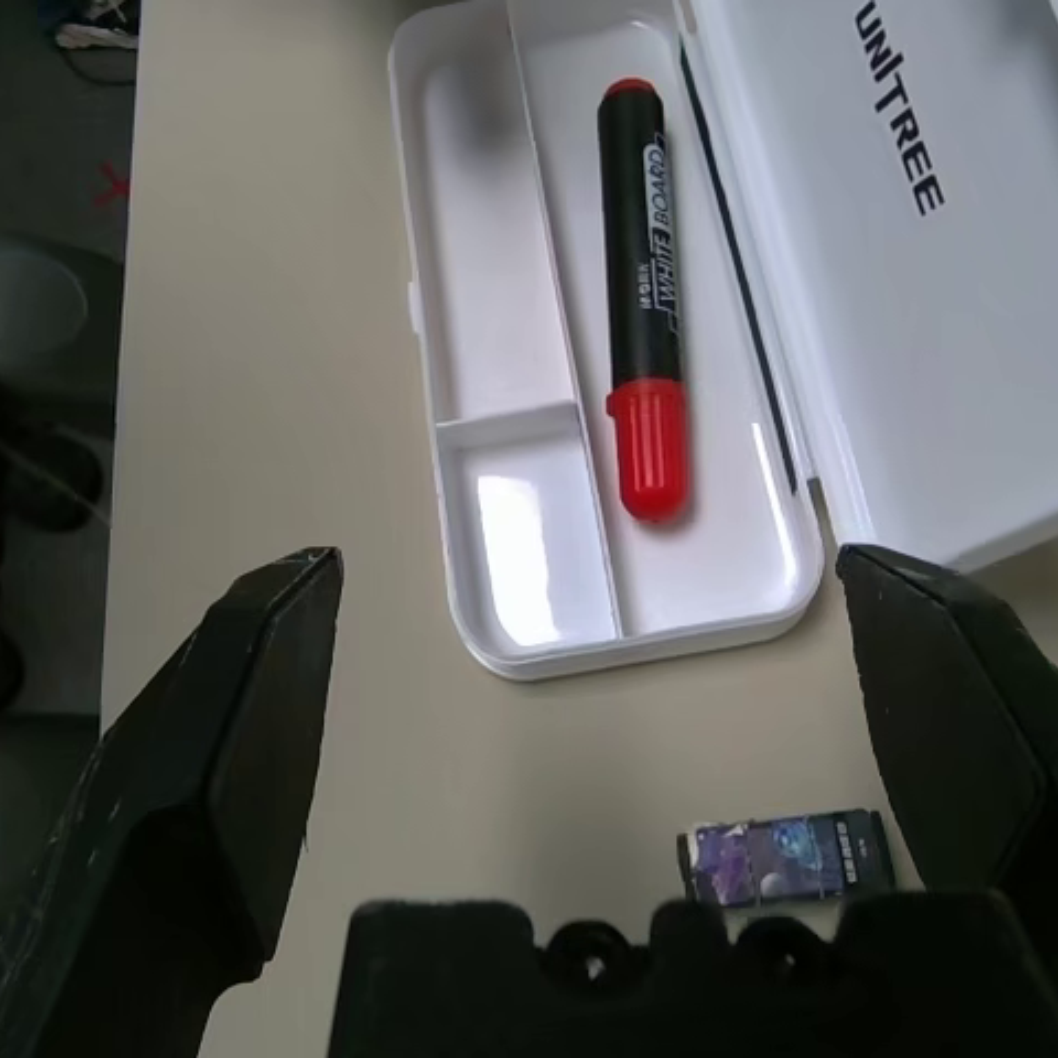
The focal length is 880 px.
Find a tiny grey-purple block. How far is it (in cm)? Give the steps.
Position in the image: (785, 856)
Edges: (683, 871), (886, 850)
Apparent span = sqrt((886 - 683)**2 + (871 - 850)**2) = 204 px
Real span ~ 4.1 cm
Depth = focal length * real span / apparent span = 880 * 4.1 / 204 = 17.7 cm
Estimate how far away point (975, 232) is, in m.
0.151
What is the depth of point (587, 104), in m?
0.243
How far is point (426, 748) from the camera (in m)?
0.199
